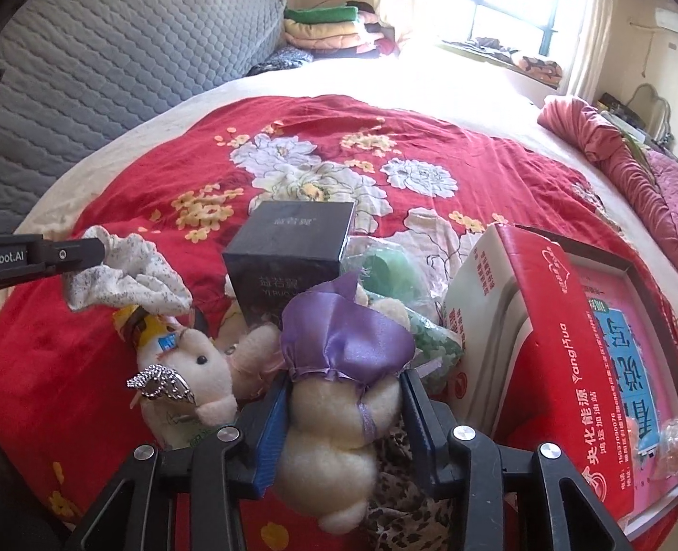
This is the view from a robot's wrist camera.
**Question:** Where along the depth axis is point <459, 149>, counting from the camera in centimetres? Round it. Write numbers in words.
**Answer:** Forty-six centimetres

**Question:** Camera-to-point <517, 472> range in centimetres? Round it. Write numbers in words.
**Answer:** Six centimetres

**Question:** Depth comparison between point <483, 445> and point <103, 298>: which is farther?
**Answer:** Point <103, 298>

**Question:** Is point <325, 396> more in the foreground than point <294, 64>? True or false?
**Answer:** True

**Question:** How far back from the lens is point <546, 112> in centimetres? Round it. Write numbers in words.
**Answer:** Seventy-nine centimetres

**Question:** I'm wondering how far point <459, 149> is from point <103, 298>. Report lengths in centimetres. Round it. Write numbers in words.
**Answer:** Fifty-four centimetres

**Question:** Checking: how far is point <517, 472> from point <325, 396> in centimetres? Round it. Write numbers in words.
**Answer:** Seven centimetres

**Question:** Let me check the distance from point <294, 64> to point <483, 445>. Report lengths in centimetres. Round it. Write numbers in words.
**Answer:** One hundred forty-five centimetres

